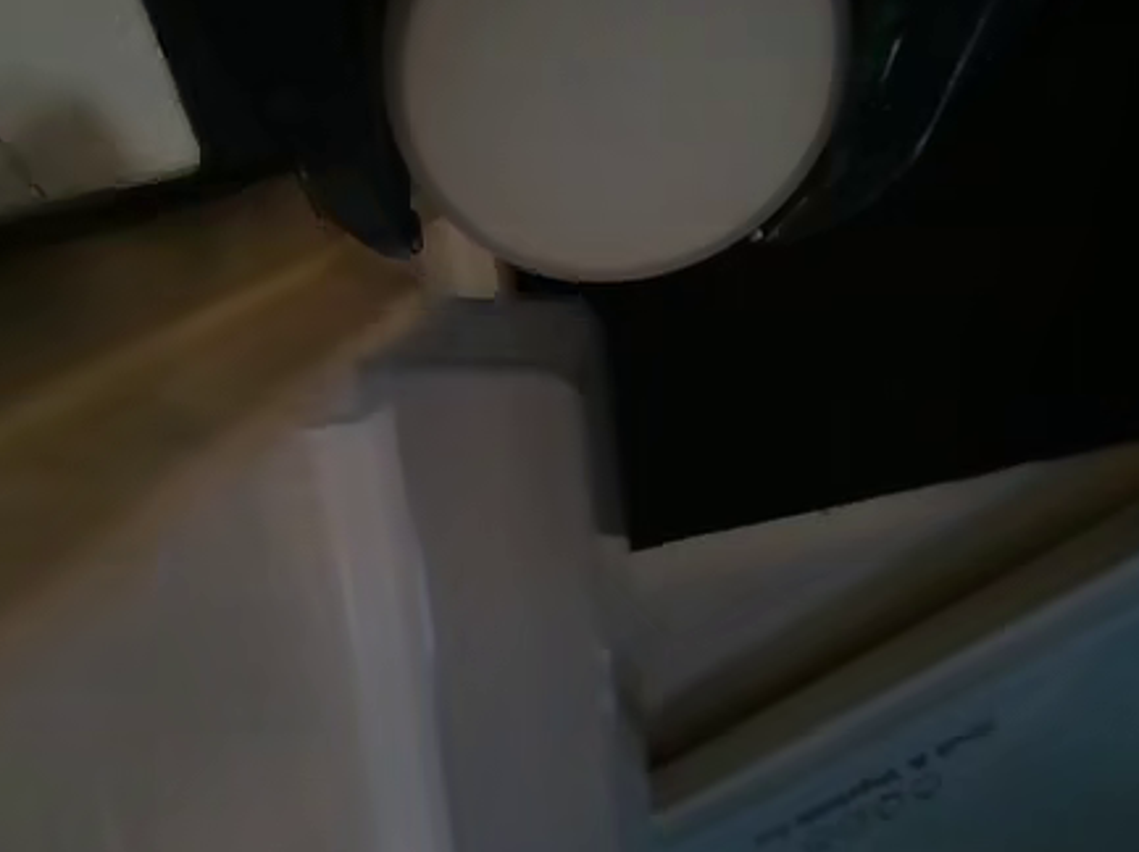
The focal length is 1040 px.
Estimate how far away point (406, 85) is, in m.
0.070
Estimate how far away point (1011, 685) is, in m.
0.624
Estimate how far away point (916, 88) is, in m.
0.077
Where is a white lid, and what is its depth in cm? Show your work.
Position in the image: (619, 22)
Edges: (391, 91), (842, 31)
Span in the image = √((842 − 391)² + (91 − 31)²) = 455 px
True span ≈ 3.0 cm
Distance from the camera = focal length × true span ÷ span in the image = 1040 × 3.0 ÷ 455 = 6.9 cm
